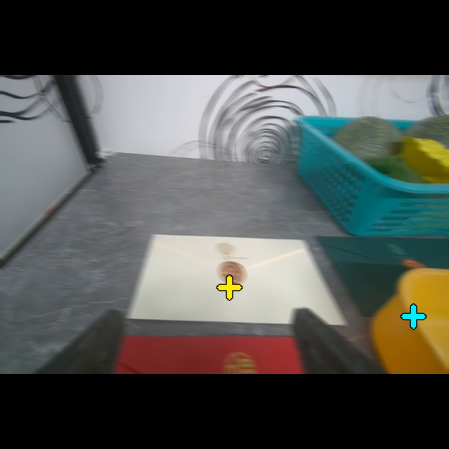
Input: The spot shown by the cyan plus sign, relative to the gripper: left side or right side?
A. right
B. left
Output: A.
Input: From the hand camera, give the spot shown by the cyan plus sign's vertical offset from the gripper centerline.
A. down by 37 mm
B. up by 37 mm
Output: A.
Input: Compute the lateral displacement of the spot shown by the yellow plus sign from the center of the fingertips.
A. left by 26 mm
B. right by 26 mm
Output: B.
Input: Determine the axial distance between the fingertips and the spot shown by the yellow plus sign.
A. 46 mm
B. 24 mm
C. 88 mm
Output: C.
